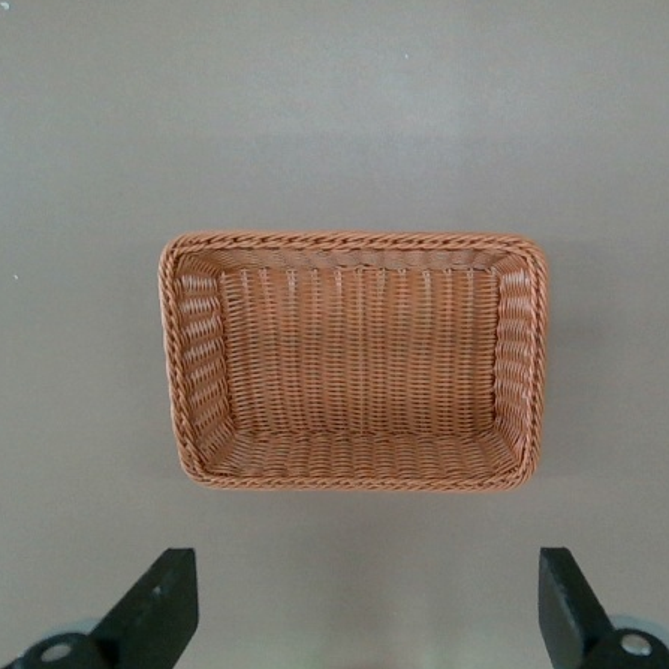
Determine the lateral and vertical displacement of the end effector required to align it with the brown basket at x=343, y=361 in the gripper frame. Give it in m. Left 0.053 m and up 0.005 m
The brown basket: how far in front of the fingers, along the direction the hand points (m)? About 0.426 m
